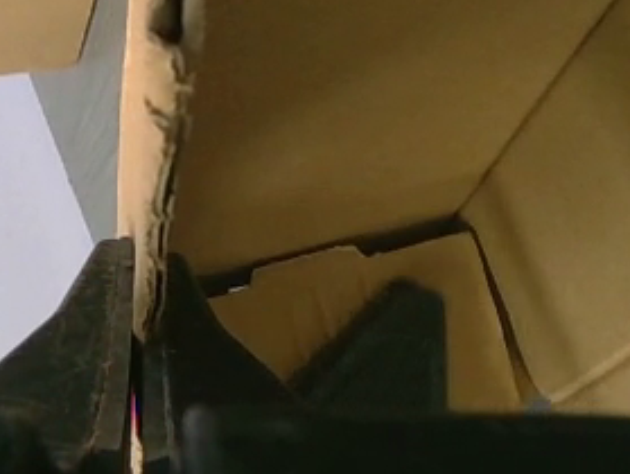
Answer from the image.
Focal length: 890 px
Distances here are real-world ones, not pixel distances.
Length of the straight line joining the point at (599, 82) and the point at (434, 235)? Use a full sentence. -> The direct distance between the point at (599, 82) and the point at (434, 235) works out to 2.5 in.
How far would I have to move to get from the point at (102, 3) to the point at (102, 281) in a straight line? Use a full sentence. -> The distance from the point at (102, 3) to the point at (102, 281) is 13.8 in.
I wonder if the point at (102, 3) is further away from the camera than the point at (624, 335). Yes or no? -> yes
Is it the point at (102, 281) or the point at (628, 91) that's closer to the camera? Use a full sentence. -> The point at (102, 281) and the point at (628, 91) differ in depth, and the closer of them is the point at (102, 281).
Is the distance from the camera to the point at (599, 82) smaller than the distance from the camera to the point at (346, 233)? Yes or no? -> yes
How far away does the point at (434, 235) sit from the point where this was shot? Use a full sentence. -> Relative to the camera, the point at (434, 235) sits at a depth of 8.8 in.
